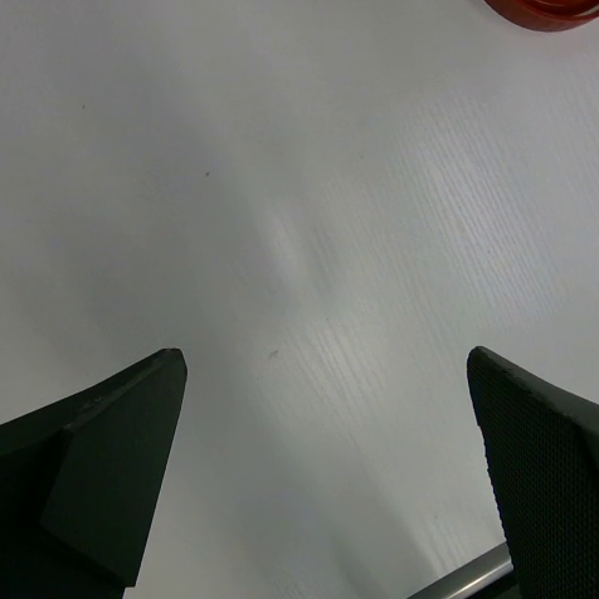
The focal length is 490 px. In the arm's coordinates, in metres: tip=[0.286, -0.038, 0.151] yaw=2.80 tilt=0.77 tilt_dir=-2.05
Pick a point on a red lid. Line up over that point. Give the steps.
Red lid: at (540, 13)
Spot straight below the gripper: (293, 305)
Offset right in the image ≈ 0.136 m
Offset up in the image ≈ 0.161 m
Image right, in the arm's axes = (cos(yaw), sin(yaw)) = (cos(2.80), sin(2.80)) = (-0.942, 0.335)
Image up, in the arm's axes = (-sin(yaw), cos(yaw)) = (-0.335, -0.942)
Move = offset right × image right + offset up × image up = 0.136 × (-0.942, 0.335) + 0.161 × (-0.335, -0.942) = (-0.182, -0.106) m
Goal = tip + move = (0.286, -0.038) + (-0.182, -0.106) = (0.104, -0.144) m
Length of the move = √((-0.182)² + (-0.106)²) = 0.211 m
Lined up to begin with (within 0.02 m)? 0.211 ≥ 0.02, so no
